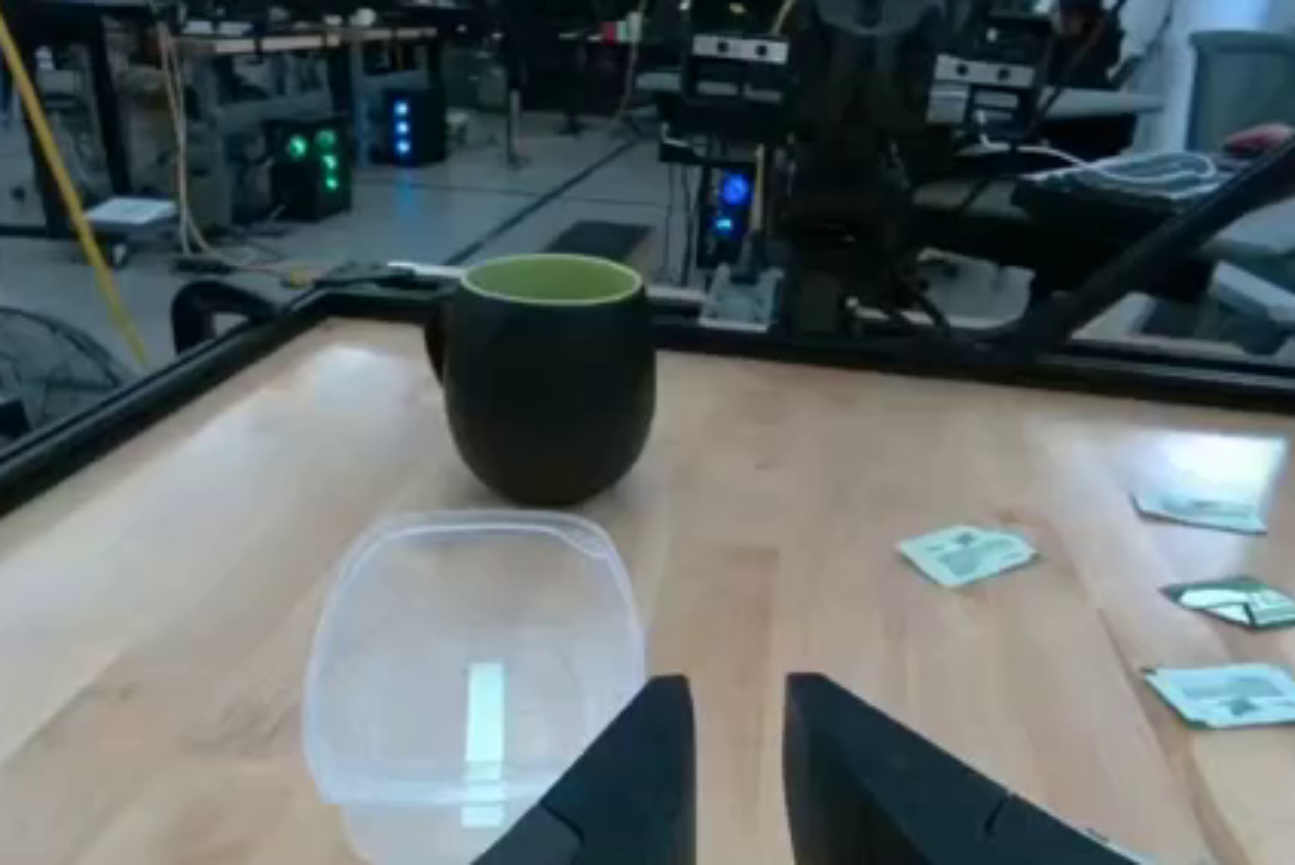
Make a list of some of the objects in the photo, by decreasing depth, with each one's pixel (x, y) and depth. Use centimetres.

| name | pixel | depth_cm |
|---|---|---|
| black computer tower | [413, 120] | 458.8 |
| black computer tower | [313, 160] | 408.9 |
| black desk | [994, 227] | 96.7 |
| black mug | [545, 365] | 43.7 |

